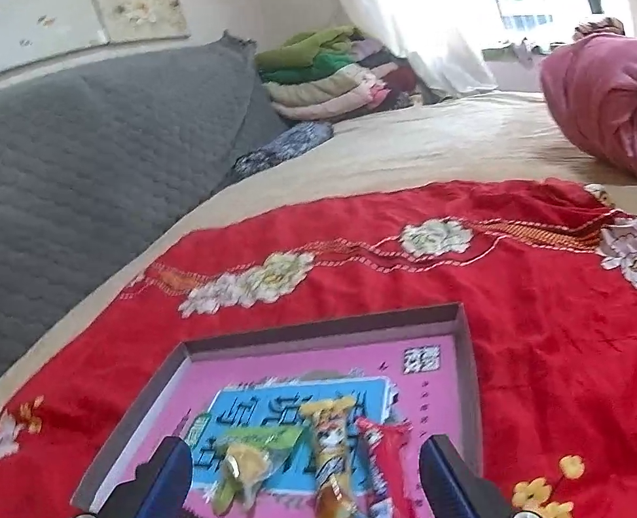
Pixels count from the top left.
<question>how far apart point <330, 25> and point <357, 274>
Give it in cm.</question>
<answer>Point <330, 25> and point <357, 274> are 254.2 cm apart.</answer>
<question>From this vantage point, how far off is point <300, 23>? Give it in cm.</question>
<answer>Seen from the camera, point <300, 23> lies at a depth of 244.6 cm.</answer>
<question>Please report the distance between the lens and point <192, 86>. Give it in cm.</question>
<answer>The camera sees point <192, 86> at a depth of 136.3 cm.</answer>
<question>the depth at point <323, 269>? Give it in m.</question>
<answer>Seen from the camera, point <323, 269> lies at a depth of 0.512 m.</answer>
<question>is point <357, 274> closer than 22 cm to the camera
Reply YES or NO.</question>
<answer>NO.</answer>
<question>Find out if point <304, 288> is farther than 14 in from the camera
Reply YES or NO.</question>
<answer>YES.</answer>
